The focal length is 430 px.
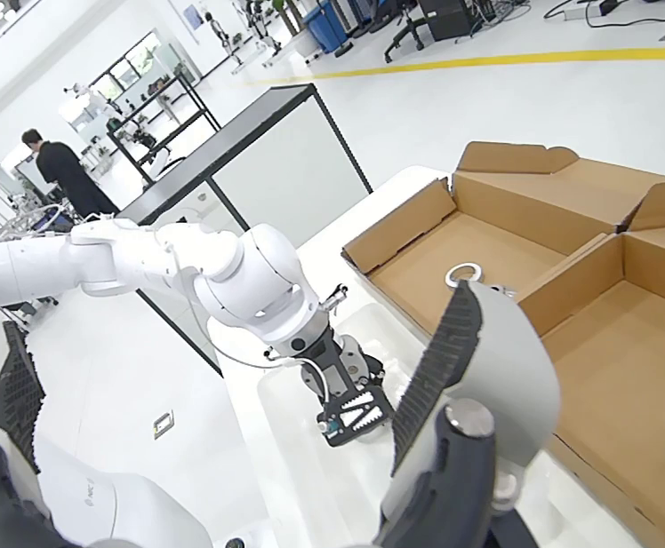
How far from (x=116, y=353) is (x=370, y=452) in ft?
8.834

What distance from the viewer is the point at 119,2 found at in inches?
201.15

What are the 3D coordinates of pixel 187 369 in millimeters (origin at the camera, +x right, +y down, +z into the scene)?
(-779, 505, 2144)

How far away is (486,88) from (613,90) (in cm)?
81.8

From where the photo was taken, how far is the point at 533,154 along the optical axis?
842 mm

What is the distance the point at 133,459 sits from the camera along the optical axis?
179.4 centimetres

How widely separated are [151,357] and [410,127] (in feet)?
7.345

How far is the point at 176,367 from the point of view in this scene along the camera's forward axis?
2.216 m

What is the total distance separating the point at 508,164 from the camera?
81.1 cm

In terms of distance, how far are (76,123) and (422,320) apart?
19.822 feet

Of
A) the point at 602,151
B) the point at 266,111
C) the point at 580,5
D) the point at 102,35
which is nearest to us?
the point at 266,111

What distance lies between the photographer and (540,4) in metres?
3.308

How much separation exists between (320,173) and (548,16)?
2.756 meters

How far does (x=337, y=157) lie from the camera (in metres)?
1.201

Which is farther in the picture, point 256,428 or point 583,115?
point 583,115

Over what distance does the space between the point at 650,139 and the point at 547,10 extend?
1.887m

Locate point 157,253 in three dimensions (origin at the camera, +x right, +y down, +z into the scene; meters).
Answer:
(-0.203, -0.023, 0.467)

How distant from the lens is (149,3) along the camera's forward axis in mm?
5231

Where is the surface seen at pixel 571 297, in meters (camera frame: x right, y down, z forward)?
(0.265, 0.029, 0.535)

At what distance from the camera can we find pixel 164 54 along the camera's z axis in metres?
5.369

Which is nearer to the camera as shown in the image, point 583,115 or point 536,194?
point 536,194

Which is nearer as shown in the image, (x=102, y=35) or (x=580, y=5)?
(x=580, y=5)

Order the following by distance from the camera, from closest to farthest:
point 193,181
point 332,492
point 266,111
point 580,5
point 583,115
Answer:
point 332,492
point 193,181
point 266,111
point 583,115
point 580,5
